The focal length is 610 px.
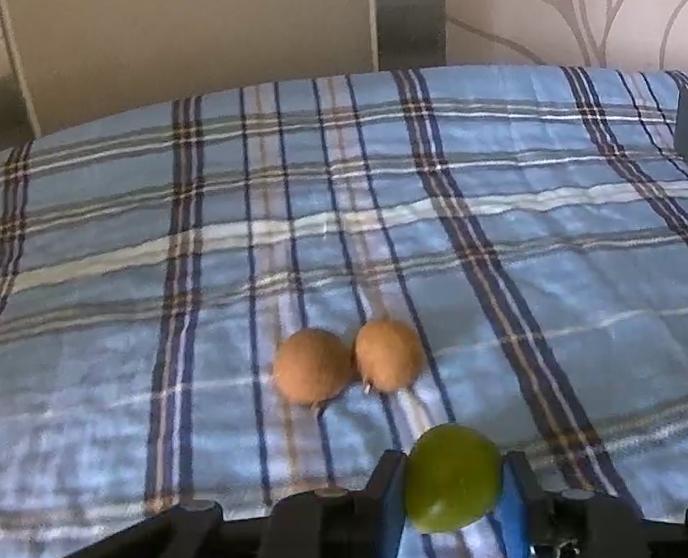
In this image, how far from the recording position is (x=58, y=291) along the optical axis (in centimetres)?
26.4

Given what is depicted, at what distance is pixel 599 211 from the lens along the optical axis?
0.27 metres

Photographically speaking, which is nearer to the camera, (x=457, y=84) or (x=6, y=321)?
(x=6, y=321)

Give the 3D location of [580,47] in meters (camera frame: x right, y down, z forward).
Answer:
(0.206, -0.217, 0.498)

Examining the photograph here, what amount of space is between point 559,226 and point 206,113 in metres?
0.20

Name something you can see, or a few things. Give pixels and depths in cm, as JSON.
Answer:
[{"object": "round green fruit", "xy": [453, 477], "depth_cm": 12.7}, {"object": "plaid cover", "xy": [132, 303], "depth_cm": 25.0}]

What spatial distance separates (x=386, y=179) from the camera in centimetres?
30.4

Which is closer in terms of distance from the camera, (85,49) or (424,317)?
(424,317)

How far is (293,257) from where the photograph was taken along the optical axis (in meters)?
0.26

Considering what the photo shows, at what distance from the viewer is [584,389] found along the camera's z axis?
0.609 ft

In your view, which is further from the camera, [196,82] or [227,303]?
[196,82]

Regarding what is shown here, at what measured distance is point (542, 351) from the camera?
202 millimetres

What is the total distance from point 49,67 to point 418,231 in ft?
1.13

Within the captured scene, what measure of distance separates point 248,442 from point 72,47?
37.4 centimetres

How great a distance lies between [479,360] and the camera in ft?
0.66

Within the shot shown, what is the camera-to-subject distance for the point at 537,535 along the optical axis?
0.305ft

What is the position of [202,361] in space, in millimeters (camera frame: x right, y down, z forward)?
(-52, 29, 217)

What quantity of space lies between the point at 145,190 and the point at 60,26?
213 millimetres
